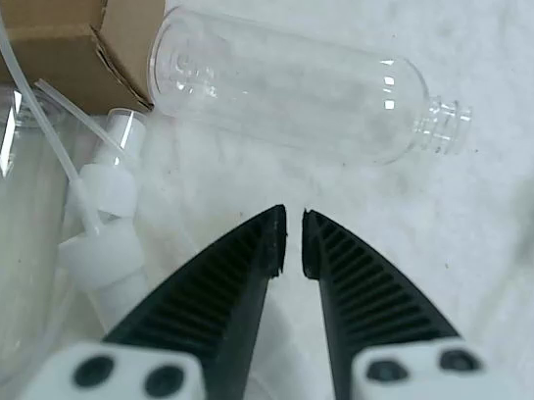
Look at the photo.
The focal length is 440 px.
Along its longest axis, the bottle near x=223, y=72 measures 13 centimeters.
The depth of the bottle near x=223, y=72 is 19 centimeters.
